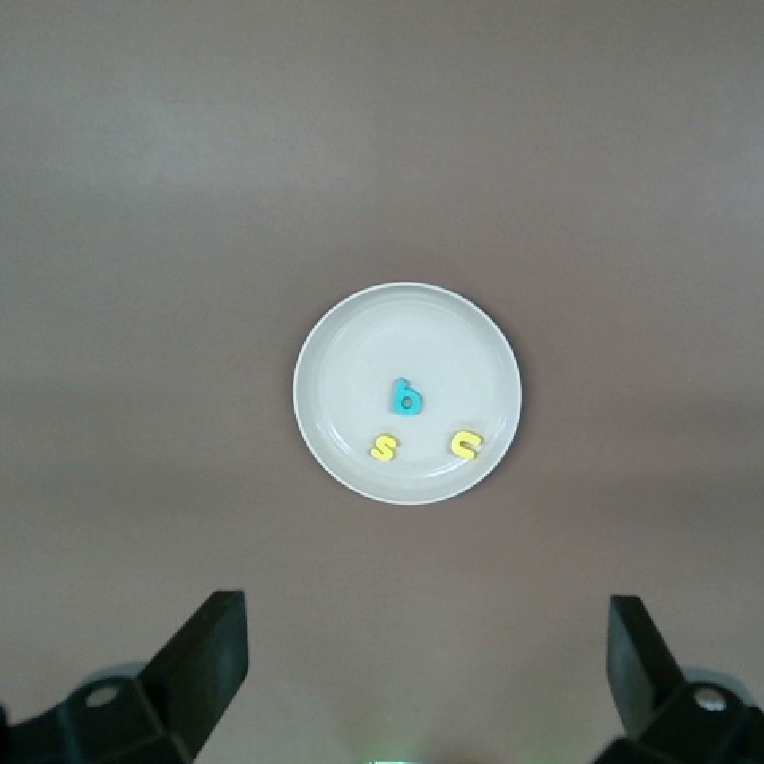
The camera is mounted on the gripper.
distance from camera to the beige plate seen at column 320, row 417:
55.5 centimeters
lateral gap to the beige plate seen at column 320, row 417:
left by 12.3 centimeters
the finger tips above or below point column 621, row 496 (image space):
below
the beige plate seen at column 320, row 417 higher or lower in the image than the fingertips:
higher
